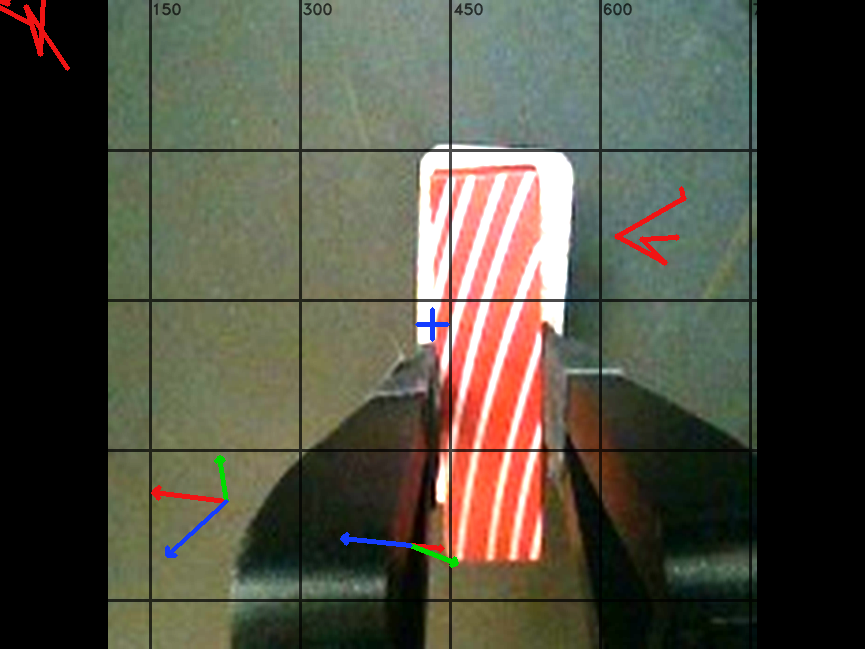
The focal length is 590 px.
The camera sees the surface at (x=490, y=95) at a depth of 168 mm.
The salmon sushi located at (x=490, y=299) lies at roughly 129 mm from the camera.
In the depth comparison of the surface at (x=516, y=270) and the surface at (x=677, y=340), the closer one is the surface at (x=516, y=270).
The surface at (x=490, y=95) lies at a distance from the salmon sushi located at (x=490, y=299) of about 60 mm.
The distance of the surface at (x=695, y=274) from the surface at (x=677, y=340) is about 15 mm.
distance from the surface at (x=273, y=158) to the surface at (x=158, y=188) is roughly 42 mm
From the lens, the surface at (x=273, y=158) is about 185 mm away.
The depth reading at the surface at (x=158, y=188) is 195 mm.
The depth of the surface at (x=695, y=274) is 163 mm.
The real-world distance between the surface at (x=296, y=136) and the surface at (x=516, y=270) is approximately 89 mm.
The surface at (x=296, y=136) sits 182 mm from the camera.
